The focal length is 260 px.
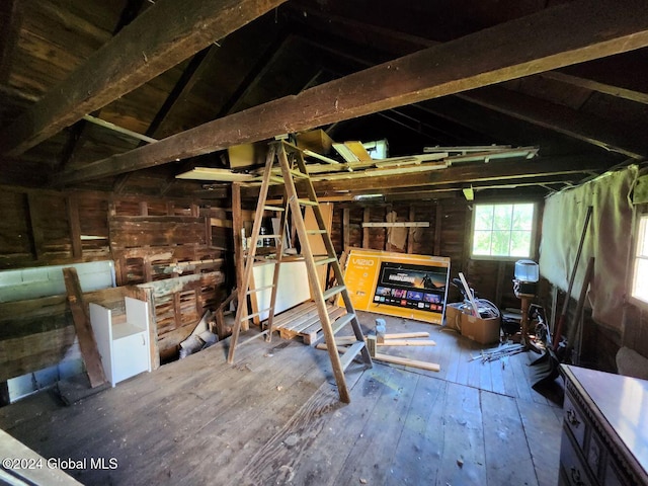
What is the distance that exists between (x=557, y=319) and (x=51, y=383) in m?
5.45

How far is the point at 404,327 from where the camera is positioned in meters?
3.56

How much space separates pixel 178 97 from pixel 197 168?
0.61 meters

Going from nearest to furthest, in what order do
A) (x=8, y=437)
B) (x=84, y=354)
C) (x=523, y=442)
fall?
(x=8, y=437) < (x=523, y=442) < (x=84, y=354)

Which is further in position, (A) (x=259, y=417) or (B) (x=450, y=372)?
(B) (x=450, y=372)

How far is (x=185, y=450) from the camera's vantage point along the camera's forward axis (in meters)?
1.56

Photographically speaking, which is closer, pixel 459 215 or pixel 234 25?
pixel 234 25

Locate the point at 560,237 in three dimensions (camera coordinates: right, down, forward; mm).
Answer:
(2574, -61, 2777)

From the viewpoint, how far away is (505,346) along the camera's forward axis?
2.91 meters

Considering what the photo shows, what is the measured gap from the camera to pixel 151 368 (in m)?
2.38

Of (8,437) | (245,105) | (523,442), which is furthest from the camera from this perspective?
(245,105)

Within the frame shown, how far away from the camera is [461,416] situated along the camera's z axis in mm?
1874

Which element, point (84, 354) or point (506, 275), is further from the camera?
point (506, 275)

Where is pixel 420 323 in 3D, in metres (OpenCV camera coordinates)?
(1.41, 1.17, 3.71)

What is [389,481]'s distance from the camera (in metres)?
1.39

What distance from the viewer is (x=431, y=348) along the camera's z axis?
2926 mm

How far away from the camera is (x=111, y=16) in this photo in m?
1.76

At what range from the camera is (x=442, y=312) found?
12.2 feet

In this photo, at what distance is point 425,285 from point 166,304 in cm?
387

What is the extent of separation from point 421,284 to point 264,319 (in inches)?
97.4

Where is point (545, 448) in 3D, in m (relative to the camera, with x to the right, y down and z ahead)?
(1.39, 1.29, 1.60)

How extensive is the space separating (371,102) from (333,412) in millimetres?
2005

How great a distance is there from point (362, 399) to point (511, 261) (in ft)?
10.5
